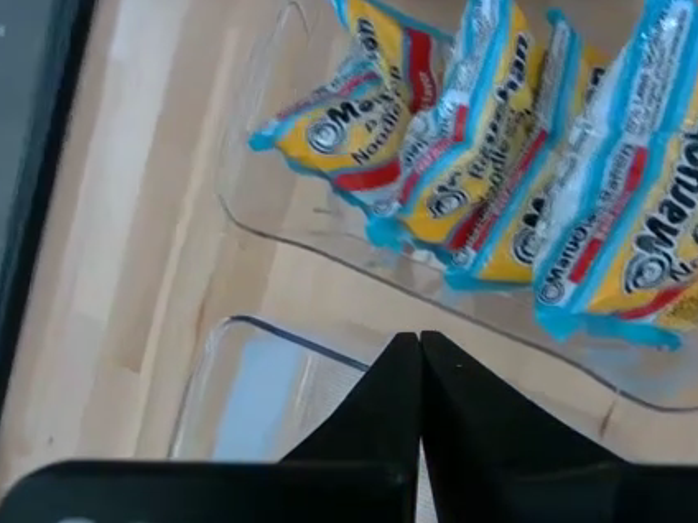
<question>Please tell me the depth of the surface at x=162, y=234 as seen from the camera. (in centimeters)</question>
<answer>43.4 centimeters</answer>
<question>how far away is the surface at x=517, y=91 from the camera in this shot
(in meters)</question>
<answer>0.235 meters</answer>
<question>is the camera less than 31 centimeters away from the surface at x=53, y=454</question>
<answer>no</answer>
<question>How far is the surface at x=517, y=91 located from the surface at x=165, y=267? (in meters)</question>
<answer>0.308 meters</answer>
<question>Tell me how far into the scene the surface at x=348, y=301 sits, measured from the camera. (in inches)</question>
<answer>14.4 inches</answer>
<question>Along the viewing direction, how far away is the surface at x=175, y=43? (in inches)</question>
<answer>17.1 inches</answer>
